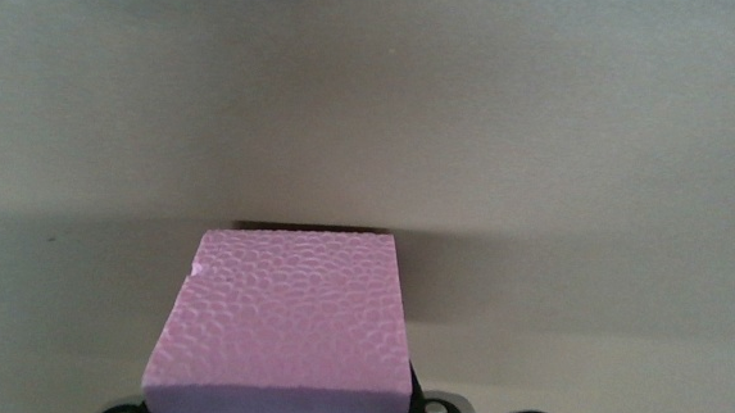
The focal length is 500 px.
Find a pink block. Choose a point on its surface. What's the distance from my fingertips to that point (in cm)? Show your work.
Where the fingertips would meet: at (295, 361), depth ≈ 16.4 cm
Pink block: at (280, 363), depth ≈ 11.4 cm
Ahead = object depth - fingertip depth = 11.4 - 16.4 = -5.0 cm
Right of the fingertips ≈ 0.0 cm
Down from the fingertips ≈ -1.7 cm
Straight-line distance = √(ahead² + right² + down²) = √((-5.0)² + 0.0² + (-1.7)²) = 5.3 cm
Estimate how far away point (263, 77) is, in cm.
14.2
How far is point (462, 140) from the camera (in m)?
0.14
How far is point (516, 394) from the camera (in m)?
0.19
